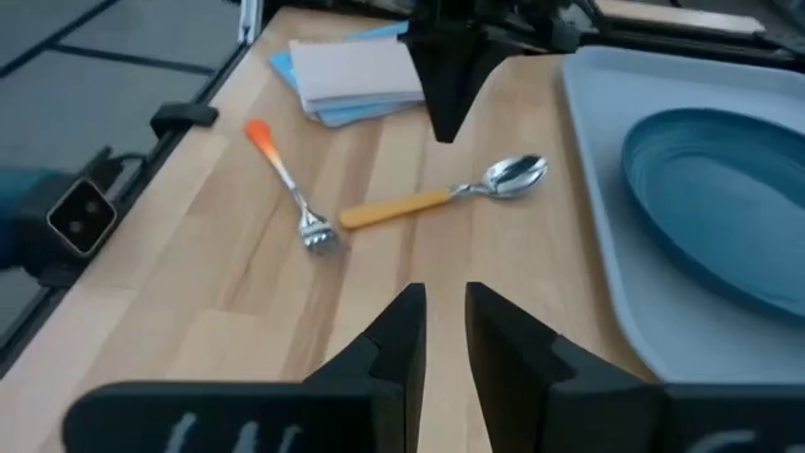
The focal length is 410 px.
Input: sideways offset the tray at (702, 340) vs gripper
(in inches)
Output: right: 7.8
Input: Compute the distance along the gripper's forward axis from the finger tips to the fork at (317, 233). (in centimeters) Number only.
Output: 19.7
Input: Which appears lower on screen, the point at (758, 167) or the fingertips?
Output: The fingertips.
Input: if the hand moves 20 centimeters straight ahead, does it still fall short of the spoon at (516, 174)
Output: Yep.
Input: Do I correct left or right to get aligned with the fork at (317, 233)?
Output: left
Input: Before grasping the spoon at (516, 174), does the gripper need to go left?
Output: Nope.
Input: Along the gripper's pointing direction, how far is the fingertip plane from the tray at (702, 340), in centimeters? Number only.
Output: 14.3
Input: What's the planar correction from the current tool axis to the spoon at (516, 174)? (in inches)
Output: right: 3.4, then down: 0.9
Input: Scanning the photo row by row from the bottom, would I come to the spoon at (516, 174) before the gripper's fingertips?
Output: Nope.
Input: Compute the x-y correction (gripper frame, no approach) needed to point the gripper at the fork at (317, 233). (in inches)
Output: left: 3.0, then down: 2.2
